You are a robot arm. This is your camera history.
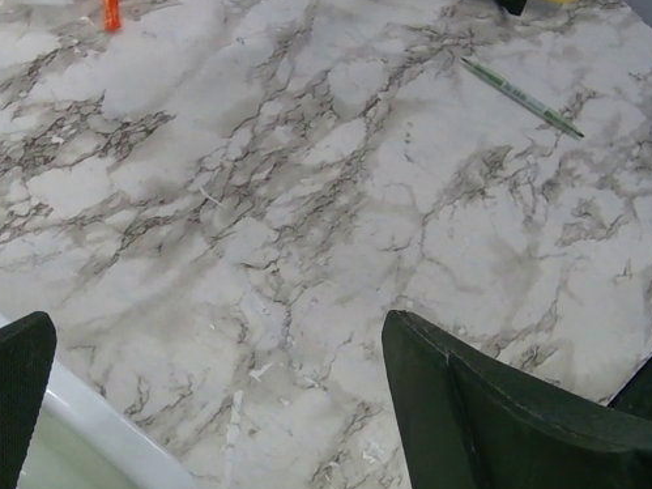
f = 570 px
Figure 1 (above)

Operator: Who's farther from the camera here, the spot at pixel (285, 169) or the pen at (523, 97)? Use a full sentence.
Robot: In terms of distance to the camera, between the spot at pixel (285, 169) and the pen at (523, 97) the larger belongs to the pen at (523, 97).
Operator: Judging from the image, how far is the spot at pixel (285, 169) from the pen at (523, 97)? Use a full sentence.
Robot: The actual distance between the spot at pixel (285, 169) and the pen at (523, 97) is close to 26.2 cm.
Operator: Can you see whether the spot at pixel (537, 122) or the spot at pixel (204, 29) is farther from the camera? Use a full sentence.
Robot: In terms of distance to the camera, between the spot at pixel (537, 122) and the spot at pixel (204, 29) the larger belongs to the spot at pixel (537, 122).
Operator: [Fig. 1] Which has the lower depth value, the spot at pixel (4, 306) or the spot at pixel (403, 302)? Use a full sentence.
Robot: Checking the spot at pixel (4, 306) against the spot at pixel (403, 302), the one with less depth is the spot at pixel (4, 306).
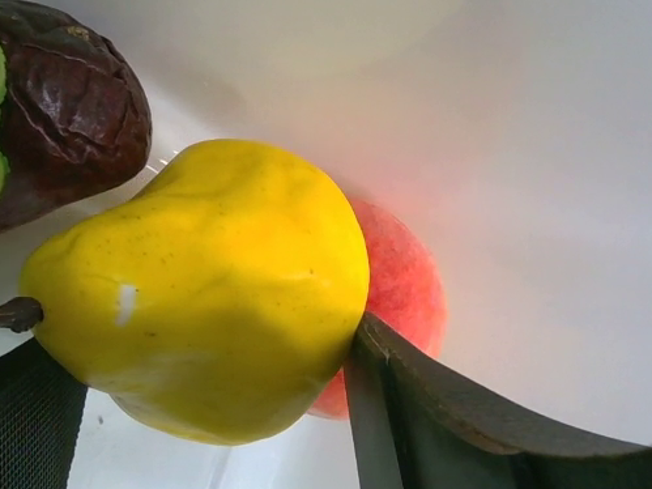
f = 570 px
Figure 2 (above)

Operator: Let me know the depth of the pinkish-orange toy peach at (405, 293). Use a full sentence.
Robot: By my estimate, the pinkish-orange toy peach at (405, 293) is 17.2 cm from the camera.
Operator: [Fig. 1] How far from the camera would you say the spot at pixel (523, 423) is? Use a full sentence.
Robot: Seen from the camera, the spot at pixel (523, 423) lies at a depth of 8.2 cm.
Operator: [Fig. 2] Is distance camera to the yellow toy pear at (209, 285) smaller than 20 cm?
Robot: Yes.
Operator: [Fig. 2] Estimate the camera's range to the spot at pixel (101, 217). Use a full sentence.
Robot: The camera is separated from the spot at pixel (101, 217) by 9.8 cm.
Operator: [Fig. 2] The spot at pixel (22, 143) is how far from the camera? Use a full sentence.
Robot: The estimated depth of the spot at pixel (22, 143) from the camera is 10.7 cm.
